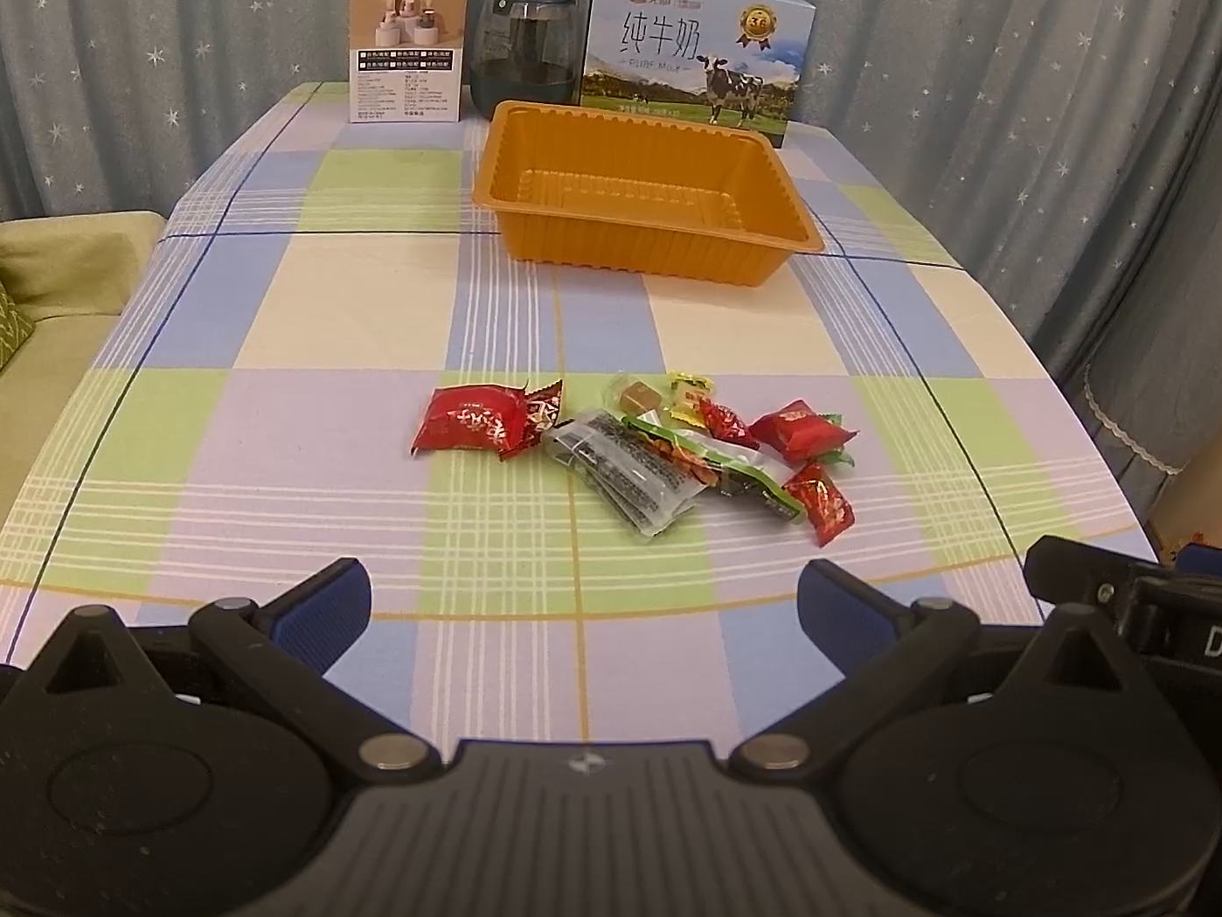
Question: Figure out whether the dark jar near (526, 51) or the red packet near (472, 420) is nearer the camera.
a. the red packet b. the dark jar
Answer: a.

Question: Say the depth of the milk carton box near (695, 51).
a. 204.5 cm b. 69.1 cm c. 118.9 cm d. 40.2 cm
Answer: b.

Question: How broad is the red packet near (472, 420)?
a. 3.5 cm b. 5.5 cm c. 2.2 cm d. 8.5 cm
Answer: a.

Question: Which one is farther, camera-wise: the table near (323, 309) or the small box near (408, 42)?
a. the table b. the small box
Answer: b.

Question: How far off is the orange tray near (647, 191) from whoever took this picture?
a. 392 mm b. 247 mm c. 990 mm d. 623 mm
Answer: d.

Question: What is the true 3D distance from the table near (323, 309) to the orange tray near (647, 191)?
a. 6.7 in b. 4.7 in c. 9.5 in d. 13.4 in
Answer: d.

